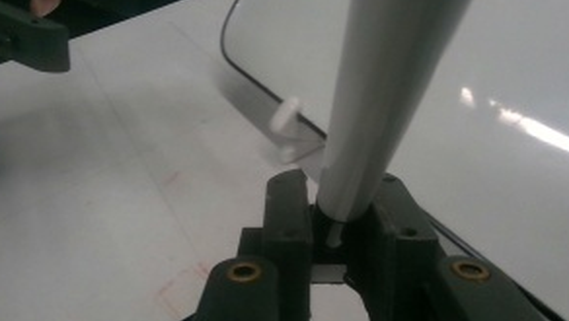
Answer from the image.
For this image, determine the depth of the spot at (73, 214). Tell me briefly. Close to 25.4 centimeters.
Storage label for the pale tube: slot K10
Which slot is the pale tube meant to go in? The pale tube should go in slot K10.
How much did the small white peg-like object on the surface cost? Can't tell its price from a photo
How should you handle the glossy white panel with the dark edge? Move it gently and avoid dragging anything hard across it, so its surface doesn't get scratched.
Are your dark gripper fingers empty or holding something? Holding something
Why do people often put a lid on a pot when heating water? A lid keeps heat and steam in, so the water boils sooner.
